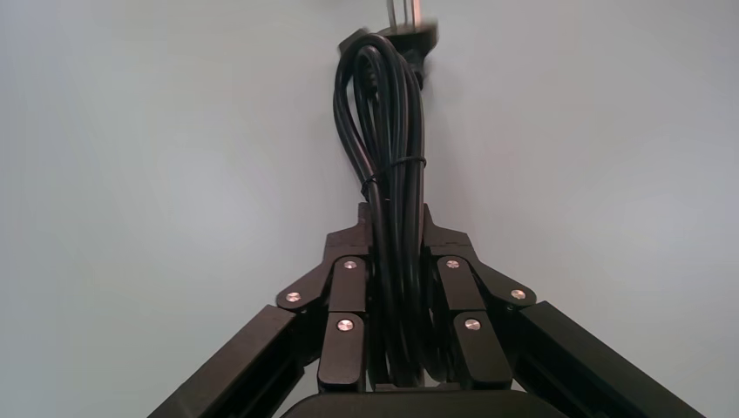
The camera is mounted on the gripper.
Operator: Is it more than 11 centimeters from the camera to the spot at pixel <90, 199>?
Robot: Yes
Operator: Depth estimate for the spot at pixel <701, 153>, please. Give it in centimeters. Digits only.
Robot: 20.8
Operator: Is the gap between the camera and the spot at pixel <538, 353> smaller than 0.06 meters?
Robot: No
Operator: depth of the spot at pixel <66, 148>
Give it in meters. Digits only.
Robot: 0.224
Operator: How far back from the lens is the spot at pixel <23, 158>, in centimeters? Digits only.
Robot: 22.3
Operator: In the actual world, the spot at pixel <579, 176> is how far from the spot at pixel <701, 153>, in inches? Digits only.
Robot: 2.7
